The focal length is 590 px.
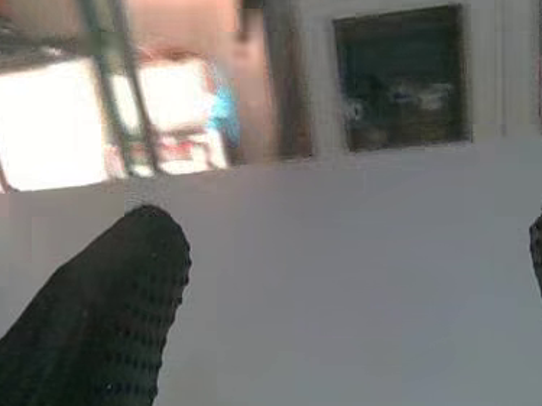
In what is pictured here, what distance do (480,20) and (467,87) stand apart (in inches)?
4.39

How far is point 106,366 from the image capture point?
73 millimetres

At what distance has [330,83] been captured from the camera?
997 millimetres

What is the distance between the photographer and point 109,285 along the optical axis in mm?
76

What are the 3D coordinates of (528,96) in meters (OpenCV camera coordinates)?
(0.441, -0.183, 0.967)

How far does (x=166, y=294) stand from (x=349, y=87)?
0.954 m

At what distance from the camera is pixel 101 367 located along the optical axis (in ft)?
0.234

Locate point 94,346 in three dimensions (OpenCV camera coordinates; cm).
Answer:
(-2.0, 1.7, 7.0)

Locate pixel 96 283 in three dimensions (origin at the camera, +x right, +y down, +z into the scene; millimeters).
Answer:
(-22, 10, 76)

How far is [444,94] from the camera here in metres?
1.000

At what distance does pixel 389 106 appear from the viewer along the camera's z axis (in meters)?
1.022

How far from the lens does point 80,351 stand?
0.221ft

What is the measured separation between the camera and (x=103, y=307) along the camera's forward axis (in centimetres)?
7.3

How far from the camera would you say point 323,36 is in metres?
0.966
